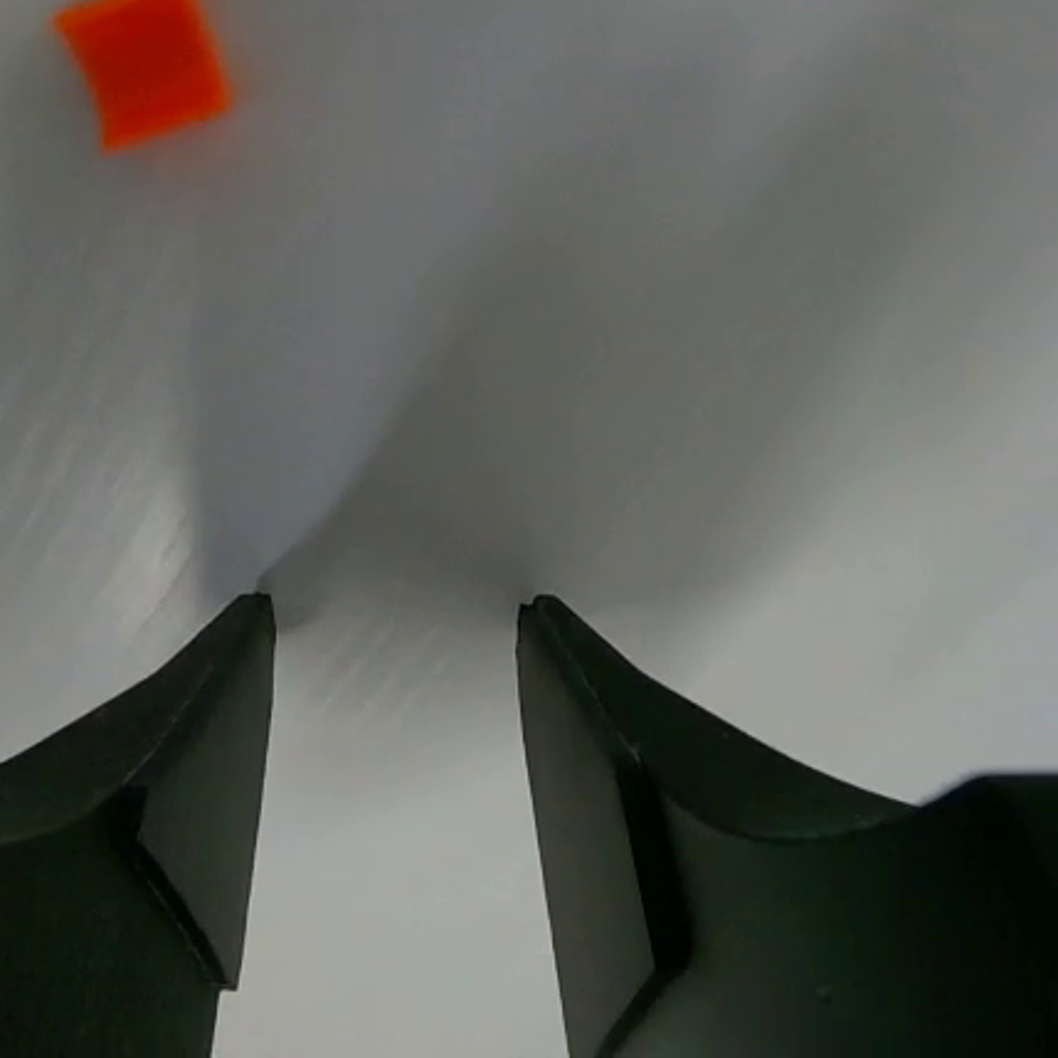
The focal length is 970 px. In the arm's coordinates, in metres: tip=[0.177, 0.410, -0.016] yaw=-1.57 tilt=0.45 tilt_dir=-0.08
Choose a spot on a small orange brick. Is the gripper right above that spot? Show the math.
Small orange brick: pixel (144, 48)
Spot straight below the gripper: (394, 616)
Offset right in the picture ≈ -0.029 m
Offset up in the picture ≈ 0.080 m
Picture right, in the arm's axes = (cos(yaw), sin(yaw)) = (cos(-1.57), sin(-1.57)) = (0.001, -1.000)
Picture up, in the arm's axes = (-sin(yaw), cos(yaw)) = (1.000, 0.001)
Move = offset right × picture right + offset up × picture up = -0.029 × (0.001, -1.000) + 0.080 × (1.000, 0.001) = (0.080, 0.029) m
Goal = tip + move = (0.177, 0.410) + (0.080, 0.029) = (0.257, 0.439) m
Distance to move = √(0.080² + 0.029²) = 0.085 m
Lined up (within 0.02 m)? 0.085 ≥ 0.02, so no
